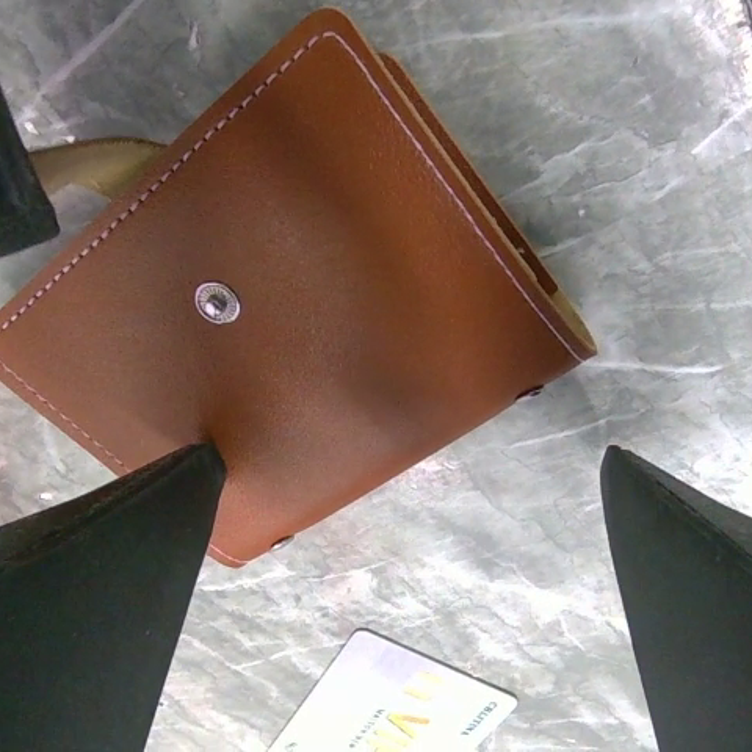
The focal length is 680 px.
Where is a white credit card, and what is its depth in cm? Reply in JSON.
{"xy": [392, 704], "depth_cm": 20.4}
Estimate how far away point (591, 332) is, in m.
0.146
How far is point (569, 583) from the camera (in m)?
0.178
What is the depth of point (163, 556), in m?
0.121
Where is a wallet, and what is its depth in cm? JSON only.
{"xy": [300, 309], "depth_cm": 12.8}
